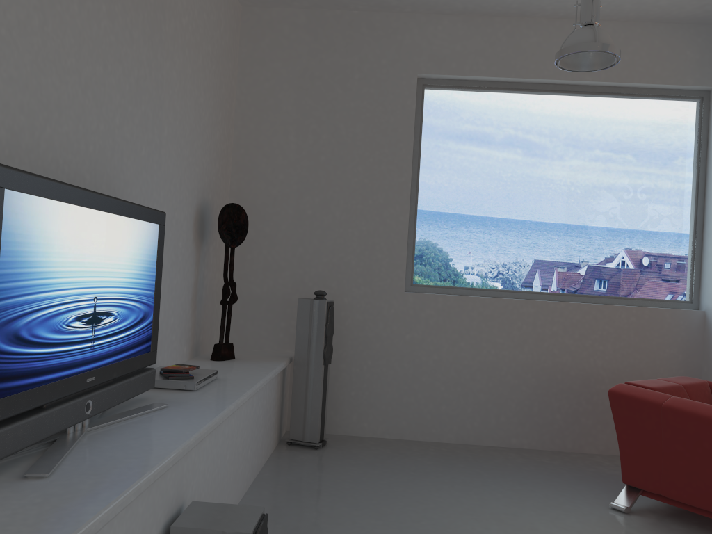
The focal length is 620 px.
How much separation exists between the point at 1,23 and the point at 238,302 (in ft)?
10.6

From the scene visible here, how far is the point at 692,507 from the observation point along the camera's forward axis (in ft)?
11.4

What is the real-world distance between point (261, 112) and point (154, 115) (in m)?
1.77

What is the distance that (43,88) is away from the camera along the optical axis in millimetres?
2357

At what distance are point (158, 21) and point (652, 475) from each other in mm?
3860

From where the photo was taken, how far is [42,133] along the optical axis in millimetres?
2370

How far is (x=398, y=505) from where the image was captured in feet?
11.7

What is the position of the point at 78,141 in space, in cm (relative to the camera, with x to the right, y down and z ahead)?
(-119, -54, 264)

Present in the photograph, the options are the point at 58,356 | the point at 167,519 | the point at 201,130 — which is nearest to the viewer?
the point at 58,356

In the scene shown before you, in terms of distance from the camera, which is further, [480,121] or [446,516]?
[480,121]

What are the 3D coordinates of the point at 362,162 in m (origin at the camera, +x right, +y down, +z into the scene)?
(0.05, -0.86, 5.09)

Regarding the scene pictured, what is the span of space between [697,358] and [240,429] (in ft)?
12.1

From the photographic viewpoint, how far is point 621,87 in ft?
16.7

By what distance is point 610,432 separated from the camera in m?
4.95

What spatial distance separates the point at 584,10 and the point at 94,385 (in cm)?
342

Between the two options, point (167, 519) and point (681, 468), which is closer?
point (167, 519)

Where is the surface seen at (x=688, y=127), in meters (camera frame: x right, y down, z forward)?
(2.74, -1.15, 5.08)

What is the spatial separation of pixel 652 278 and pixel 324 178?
2827mm

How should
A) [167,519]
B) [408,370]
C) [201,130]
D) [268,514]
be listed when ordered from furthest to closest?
[408,370] → [201,130] → [268,514] → [167,519]

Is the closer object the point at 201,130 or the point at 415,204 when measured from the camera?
the point at 201,130

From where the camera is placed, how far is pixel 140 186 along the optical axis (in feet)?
10.9

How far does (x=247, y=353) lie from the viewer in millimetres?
4832

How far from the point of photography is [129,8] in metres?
3.06
